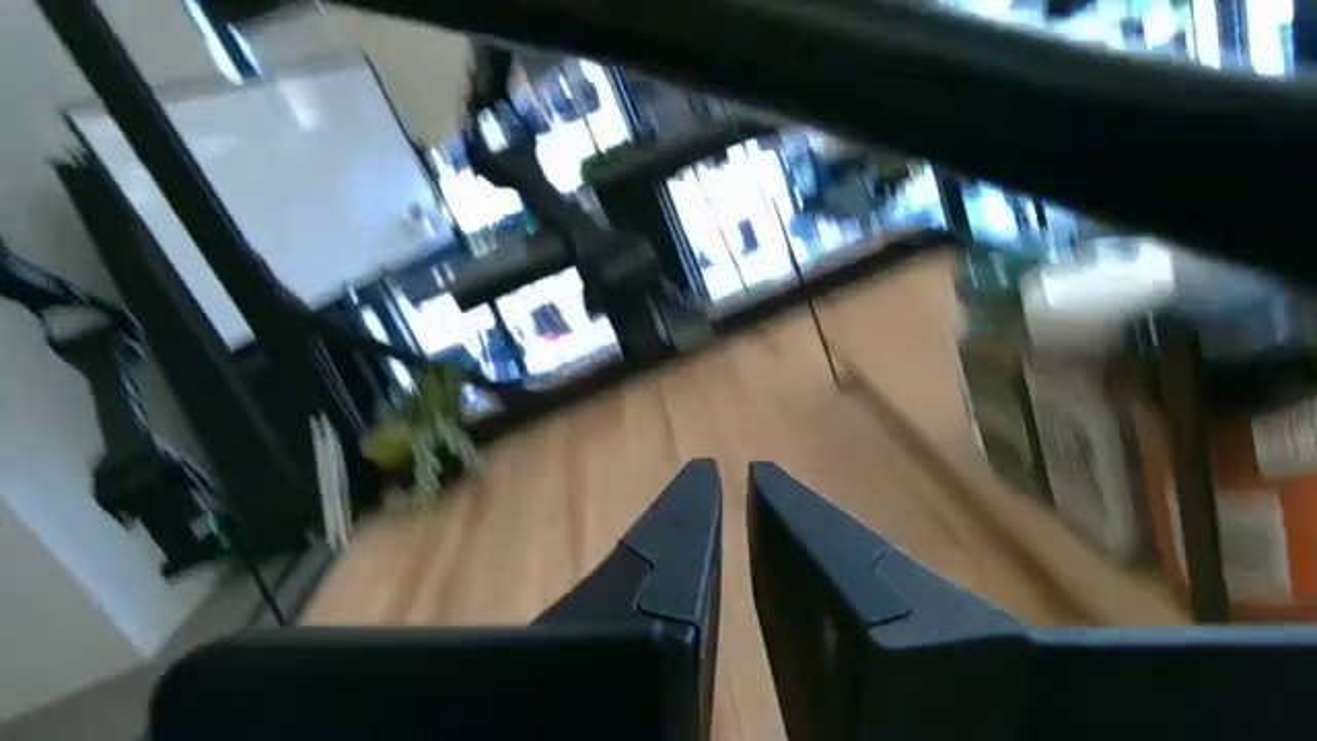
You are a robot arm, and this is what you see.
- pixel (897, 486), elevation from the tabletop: 0cm
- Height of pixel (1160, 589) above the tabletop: 5cm
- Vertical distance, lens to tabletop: 26cm
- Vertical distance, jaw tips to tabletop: 20cm
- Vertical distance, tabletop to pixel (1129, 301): 15cm
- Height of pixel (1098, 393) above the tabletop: 13cm
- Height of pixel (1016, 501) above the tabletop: 5cm
